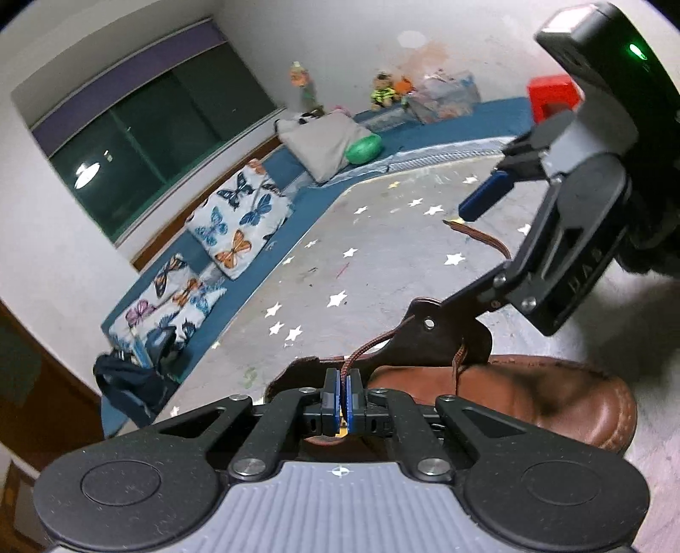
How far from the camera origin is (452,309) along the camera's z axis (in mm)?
167

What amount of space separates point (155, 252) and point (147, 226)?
0.425 metres

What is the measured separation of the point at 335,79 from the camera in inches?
83.69

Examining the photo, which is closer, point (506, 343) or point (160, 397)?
point (506, 343)

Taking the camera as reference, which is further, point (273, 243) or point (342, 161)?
point (342, 161)

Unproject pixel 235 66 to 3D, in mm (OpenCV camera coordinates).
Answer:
(-1037, -2269, 2337)

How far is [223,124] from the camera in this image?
2424 mm

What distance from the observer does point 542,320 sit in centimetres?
10.5

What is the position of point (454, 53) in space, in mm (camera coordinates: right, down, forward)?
(720, -1563, 1469)

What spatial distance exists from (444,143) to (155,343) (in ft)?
5.540

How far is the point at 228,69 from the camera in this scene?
7.578ft

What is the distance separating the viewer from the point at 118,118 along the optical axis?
1792mm

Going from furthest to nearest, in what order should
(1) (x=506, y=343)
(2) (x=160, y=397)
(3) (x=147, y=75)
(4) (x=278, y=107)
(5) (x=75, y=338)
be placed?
(4) (x=278, y=107)
(3) (x=147, y=75)
(5) (x=75, y=338)
(2) (x=160, y=397)
(1) (x=506, y=343)

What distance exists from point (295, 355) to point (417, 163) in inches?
54.30

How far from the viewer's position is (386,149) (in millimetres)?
1818

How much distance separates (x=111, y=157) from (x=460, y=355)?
2.793 m

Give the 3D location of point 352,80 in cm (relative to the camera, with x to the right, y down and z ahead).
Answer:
(8.4, -171.8, 206.1)

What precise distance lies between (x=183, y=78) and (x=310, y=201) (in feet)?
6.119

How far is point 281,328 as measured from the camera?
0.431 m

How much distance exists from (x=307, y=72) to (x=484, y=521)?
2.913m

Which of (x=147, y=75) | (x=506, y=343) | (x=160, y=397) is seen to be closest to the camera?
(x=506, y=343)

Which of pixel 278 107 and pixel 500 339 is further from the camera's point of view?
pixel 278 107

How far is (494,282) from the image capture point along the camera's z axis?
0.134 meters
